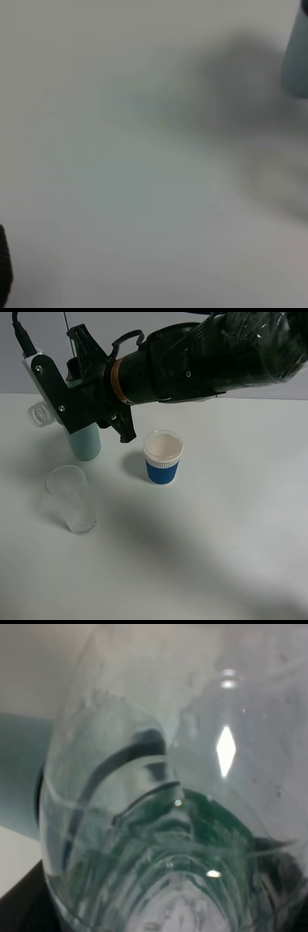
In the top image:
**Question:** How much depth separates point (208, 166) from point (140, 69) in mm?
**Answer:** About 64 millimetres.

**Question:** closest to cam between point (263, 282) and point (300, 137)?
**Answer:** Point (263, 282).

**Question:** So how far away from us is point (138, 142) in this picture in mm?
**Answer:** About 406 millimetres.

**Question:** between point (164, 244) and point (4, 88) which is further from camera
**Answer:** Point (4, 88).

